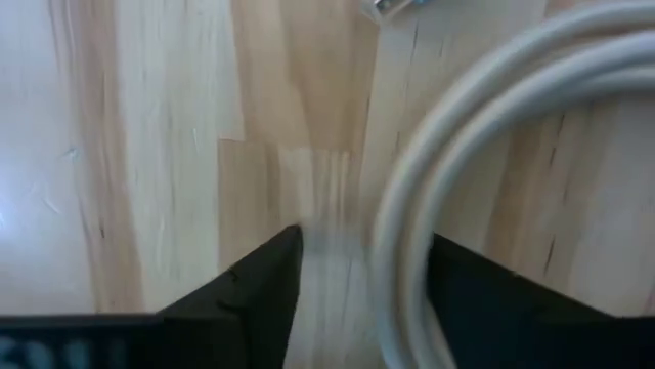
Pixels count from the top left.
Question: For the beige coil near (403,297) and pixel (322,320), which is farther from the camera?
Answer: pixel (322,320)

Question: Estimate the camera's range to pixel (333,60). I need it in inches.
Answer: 3.3

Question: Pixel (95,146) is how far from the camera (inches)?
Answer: 3.7

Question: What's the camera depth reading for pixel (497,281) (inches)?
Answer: 2.8

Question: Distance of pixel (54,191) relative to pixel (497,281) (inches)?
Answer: 4.8

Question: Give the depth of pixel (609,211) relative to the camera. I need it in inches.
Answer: 4.0

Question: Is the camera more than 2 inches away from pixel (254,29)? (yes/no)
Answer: Yes.

